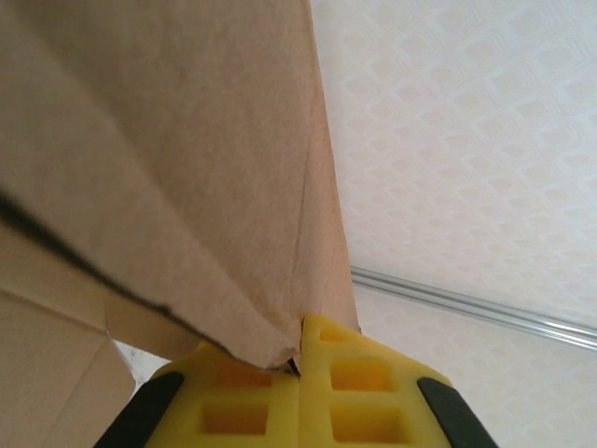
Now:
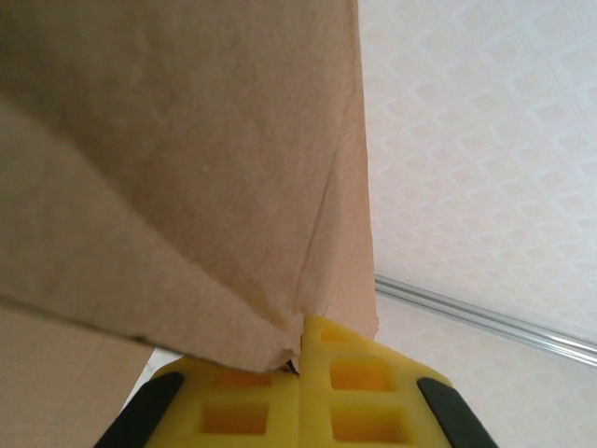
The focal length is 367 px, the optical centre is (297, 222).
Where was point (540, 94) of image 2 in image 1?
[520, 92]
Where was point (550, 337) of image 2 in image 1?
[545, 323]
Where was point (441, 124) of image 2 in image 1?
[425, 124]
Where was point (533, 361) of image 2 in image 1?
[528, 347]
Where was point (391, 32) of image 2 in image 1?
[369, 36]
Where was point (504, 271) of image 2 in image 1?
[495, 262]
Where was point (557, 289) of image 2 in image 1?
[548, 277]
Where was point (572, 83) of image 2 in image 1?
[550, 80]
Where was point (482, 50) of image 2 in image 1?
[460, 51]
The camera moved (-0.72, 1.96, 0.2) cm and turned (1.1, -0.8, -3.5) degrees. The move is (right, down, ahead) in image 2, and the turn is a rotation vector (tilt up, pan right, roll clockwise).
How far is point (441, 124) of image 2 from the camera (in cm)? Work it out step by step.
In image 1: (425, 124)
Lens distortion: small
With the camera's turn undone = (425, 124) rotated by (-1.1, 0.8, 3.5) degrees = (436, 139)
Parallax in y = 139 - 124 = 15 px
Pixels from centre = 139 - 222 = -83 px
Depth = (focal length * move down - pixels from centre * move ahead) / parallax = (367 * 1.96 - (-83) * 0.2) / 15 = (719.32 - (-16.6)) / 15 = 735.92 / 15 = 49.1 cm
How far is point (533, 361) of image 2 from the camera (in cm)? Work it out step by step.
In image 1: (528, 347)
Lens distortion: small
With the camera's turn undone = (528, 347) rotated by (-1.1, 0.8, 3.5) degrees = (528, 370)
Parallax in y = 370 - 361 = 9 px, too small to triangulate
Depth: about 73.2 cm
